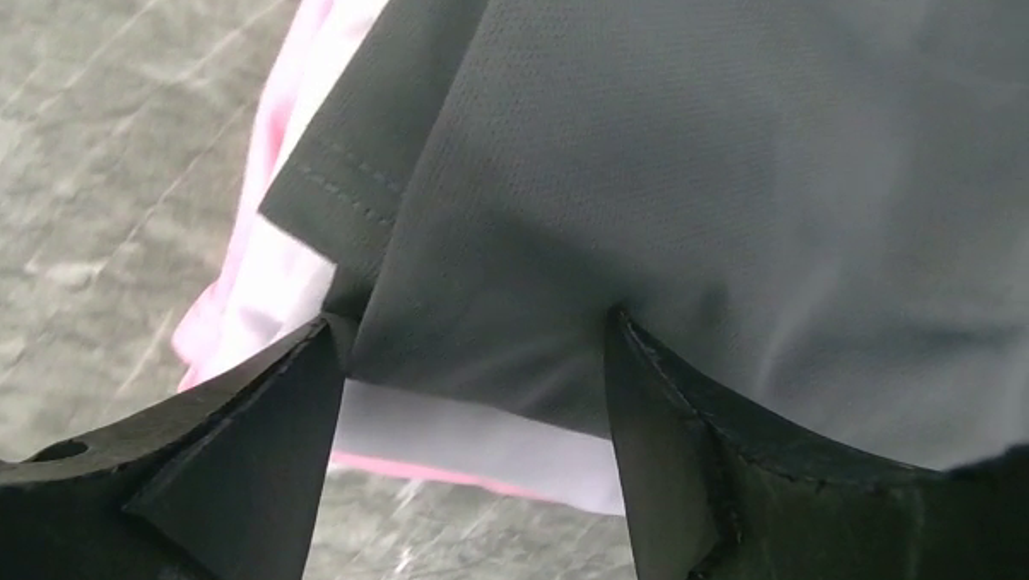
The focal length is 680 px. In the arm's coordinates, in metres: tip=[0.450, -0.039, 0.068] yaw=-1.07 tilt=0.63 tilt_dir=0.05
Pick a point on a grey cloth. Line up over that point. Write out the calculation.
Grey cloth: pixel (699, 86)
Spot straight below the gripper: (471, 329)
Error right in the image: about 0.050 m
Error up in the image: about 0.052 m
Image right, in the arm's axes = (cos(yaw), sin(yaw)) = (cos(-1.07), sin(-1.07)) = (0.480, -0.877)
Image up, in the arm's axes = (-sin(yaw), cos(yaw)) = (0.877, 0.480)
Move = error right * image right + error up * image up = 0.050 * (0.480, -0.877) + 0.052 * (0.877, 0.480) = (0.070, -0.019) m
New position = tip + move = (0.450, -0.039) + (0.070, -0.019) = (0.520, -0.058) m
Length of the move = sqrt(0.070^2 + (-0.019)^2) = 0.073 m
Lined up before moving (within 0.02 m)? 0.073 >= 0.02, so no
